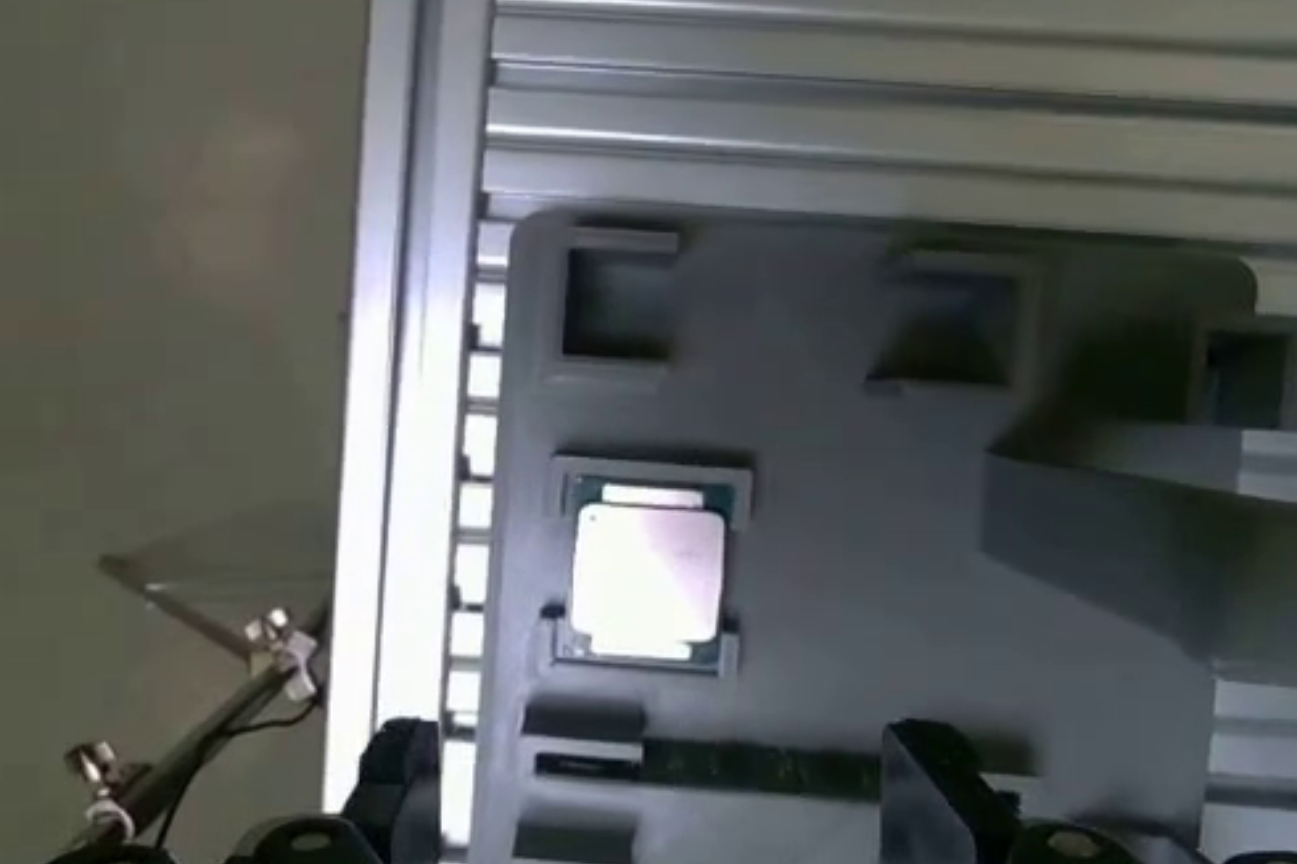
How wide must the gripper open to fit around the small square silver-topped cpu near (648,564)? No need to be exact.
It's about 4 cm across.

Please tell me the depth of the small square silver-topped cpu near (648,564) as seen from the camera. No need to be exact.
Approximately 29 cm.

